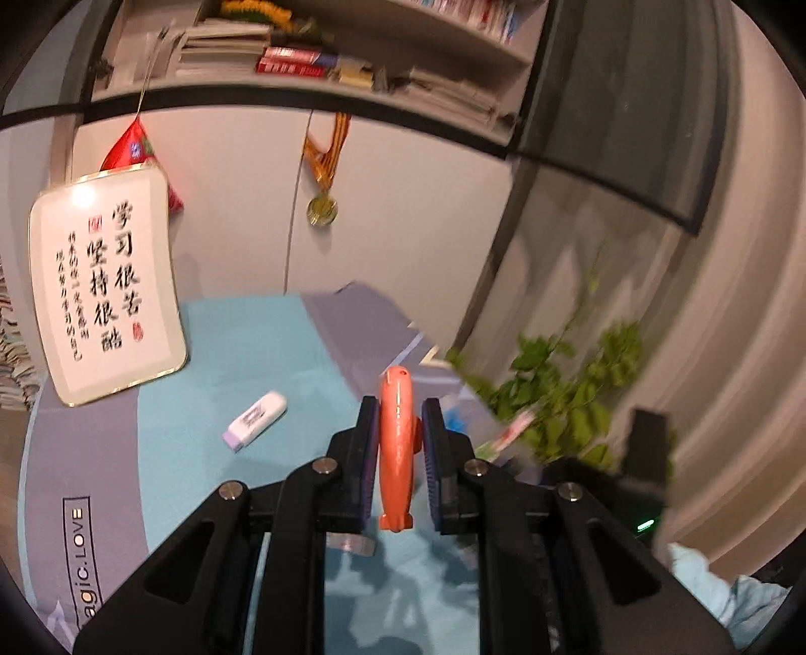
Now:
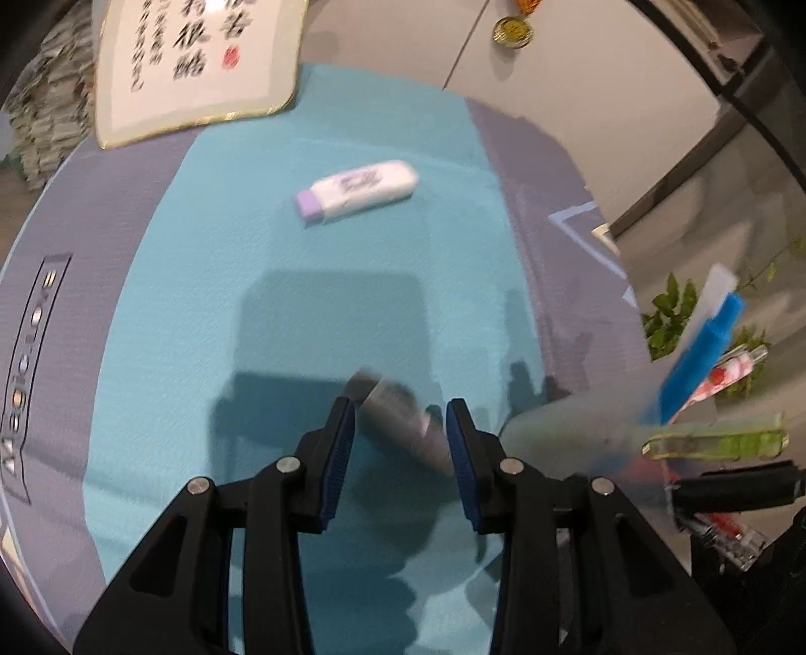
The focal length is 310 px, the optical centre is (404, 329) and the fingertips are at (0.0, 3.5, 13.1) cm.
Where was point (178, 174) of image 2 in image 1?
[139, 428]
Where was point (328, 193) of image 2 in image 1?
[239, 430]
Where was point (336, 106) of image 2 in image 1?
[217, 349]
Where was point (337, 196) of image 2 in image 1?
[245, 430]
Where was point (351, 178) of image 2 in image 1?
[248, 415]
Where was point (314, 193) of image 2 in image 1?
[231, 432]
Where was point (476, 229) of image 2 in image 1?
[332, 413]
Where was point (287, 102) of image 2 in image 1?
[185, 357]
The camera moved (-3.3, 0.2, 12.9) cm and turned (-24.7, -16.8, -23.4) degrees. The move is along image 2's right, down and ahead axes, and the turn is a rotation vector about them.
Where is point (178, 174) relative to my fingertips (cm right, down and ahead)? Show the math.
Match in image 1: (139, 428)
Lens distortion: too large to triangulate
Depth by eye ≈ 15.1 cm
Right of the camera ≈ -15.7 cm
Down from the camera ≈ -10.7 cm
From the fingertips = (right, down, depth) - fingertips = (-15.7, -10.7, 15.1) - (0.0, 3.5, 13.1) = (-15.7, -14.2, 2.0) cm
Between the fingers? no
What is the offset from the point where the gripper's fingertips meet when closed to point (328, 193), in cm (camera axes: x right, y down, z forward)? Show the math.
Match in image 1: (239, 430)
Lens distortion: too large to triangulate
Depth by eye ≈ 16.0 cm
Right of the camera ≈ -4.3 cm
Down from the camera ≈ -7.7 cm
From the fingertips = (right, down, depth) - fingertips = (-4.3, -7.7, 16.0) - (0.0, 3.5, 13.1) = (-4.3, -11.2, 2.9) cm
Between the fingers? no
